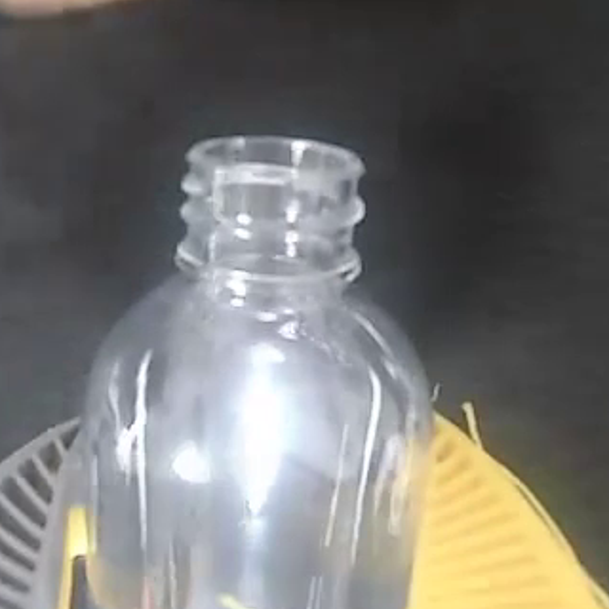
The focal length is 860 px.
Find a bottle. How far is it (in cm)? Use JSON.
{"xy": [297, 503], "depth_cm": 10.6}
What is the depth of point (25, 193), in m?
0.14
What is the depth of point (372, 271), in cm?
13.9
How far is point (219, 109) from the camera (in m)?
0.13
